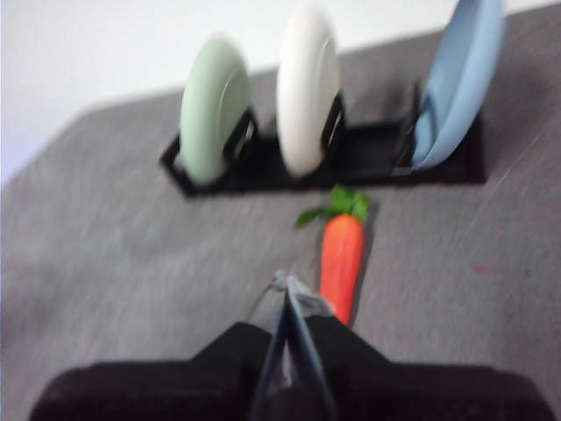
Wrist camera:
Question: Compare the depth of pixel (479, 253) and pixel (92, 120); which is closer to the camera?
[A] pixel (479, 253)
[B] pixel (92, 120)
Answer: [A]

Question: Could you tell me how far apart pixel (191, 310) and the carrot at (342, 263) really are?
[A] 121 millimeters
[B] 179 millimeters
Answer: [B]

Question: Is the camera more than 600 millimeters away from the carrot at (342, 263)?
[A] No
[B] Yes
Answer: [A]

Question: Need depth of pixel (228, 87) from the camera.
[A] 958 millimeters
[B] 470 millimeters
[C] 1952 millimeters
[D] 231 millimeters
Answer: [B]

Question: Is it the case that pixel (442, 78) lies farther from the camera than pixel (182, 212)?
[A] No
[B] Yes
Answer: [A]

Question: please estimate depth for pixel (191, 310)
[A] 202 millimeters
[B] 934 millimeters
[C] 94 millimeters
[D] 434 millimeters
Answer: [D]

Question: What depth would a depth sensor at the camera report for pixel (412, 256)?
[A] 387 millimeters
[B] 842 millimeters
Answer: [A]

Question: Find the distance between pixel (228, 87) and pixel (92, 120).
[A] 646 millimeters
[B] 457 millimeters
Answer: [A]

